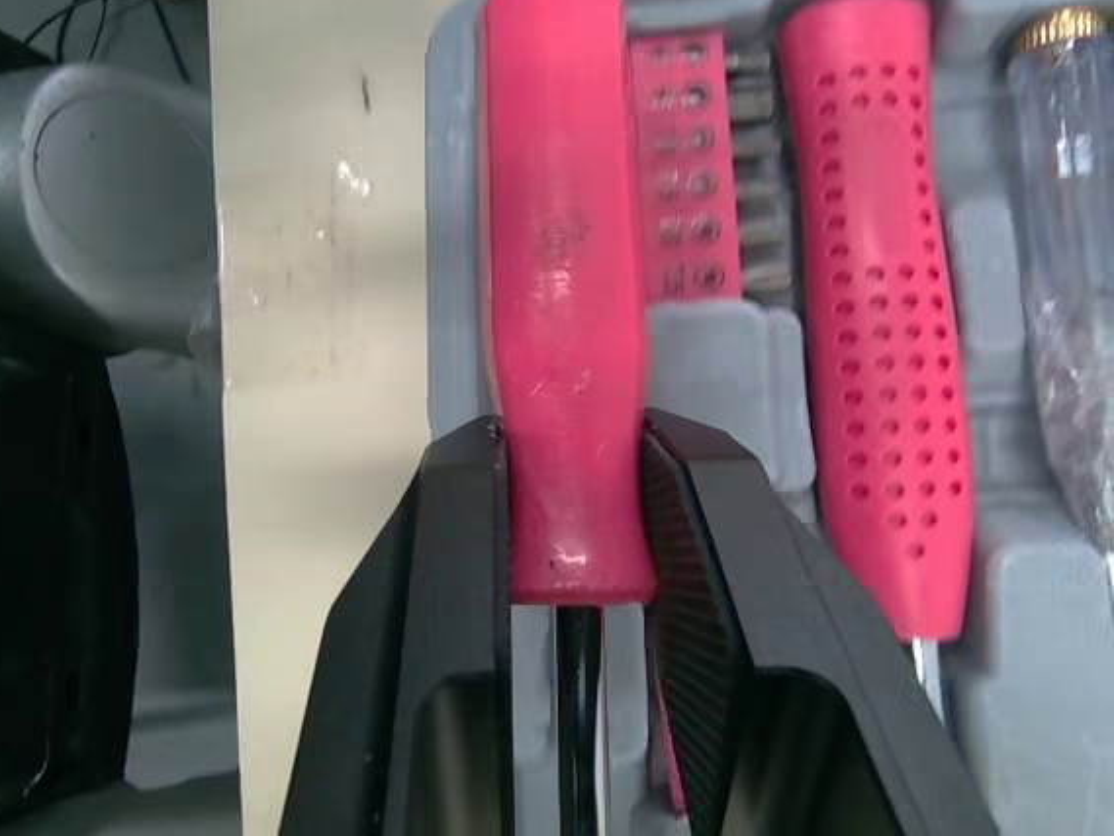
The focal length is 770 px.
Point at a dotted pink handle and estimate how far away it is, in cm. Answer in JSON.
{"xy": [860, 271], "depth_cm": 12.0}
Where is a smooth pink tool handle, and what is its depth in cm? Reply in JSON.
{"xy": [564, 230], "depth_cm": 9.5}
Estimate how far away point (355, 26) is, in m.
0.159
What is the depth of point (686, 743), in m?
0.072
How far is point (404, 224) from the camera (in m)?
0.151
